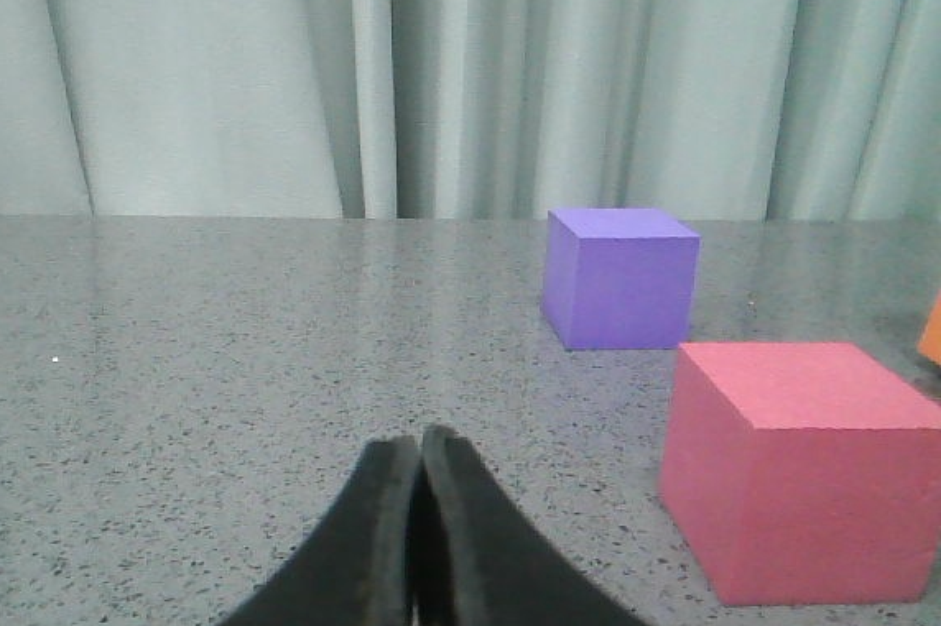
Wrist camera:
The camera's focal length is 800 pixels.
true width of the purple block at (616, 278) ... 0.08 metres
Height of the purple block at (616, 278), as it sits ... 0.06 metres
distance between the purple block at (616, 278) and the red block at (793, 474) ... 0.18 metres
